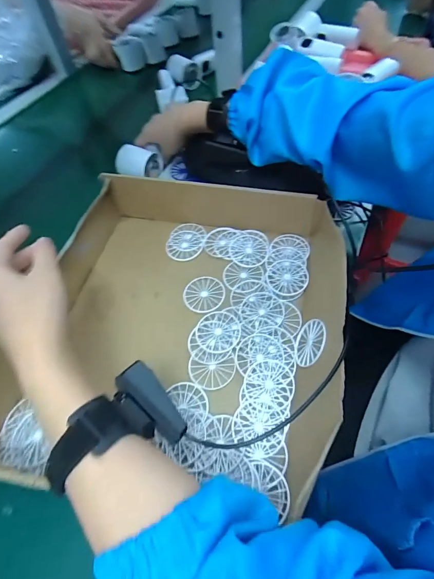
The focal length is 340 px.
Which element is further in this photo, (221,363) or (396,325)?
(396,325)

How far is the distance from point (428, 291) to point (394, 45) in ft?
1.903

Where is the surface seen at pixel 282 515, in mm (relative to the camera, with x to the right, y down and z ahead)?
(55, 188, 292)

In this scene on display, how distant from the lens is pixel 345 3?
3.572 feet

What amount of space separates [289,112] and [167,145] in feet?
0.751

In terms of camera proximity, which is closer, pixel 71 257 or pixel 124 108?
pixel 71 257

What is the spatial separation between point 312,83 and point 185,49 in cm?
76.1

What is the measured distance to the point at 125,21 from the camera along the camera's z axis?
3.281 ft

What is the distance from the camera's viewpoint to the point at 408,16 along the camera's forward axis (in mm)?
881

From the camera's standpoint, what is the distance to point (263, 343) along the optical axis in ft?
1.235

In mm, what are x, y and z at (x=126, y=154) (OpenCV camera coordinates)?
(-146, -219, 546)

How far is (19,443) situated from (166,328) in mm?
183

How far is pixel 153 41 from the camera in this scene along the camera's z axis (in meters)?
0.835

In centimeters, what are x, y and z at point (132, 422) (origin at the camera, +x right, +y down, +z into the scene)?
(-6.1, 9.6, 25.6)

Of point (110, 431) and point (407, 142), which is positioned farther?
point (407, 142)

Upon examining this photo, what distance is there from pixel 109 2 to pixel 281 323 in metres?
1.199

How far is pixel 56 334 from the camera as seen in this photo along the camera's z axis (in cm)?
27.5

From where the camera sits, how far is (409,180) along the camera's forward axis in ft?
1.138

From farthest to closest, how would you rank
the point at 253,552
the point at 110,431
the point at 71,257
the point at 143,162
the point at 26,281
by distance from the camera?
1. the point at 143,162
2. the point at 71,257
3. the point at 26,281
4. the point at 110,431
5. the point at 253,552

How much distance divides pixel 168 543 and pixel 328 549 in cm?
8.6

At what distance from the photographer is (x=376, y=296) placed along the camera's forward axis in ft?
1.720

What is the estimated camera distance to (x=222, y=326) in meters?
0.397

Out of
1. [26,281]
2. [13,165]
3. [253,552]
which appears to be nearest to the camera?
[253,552]
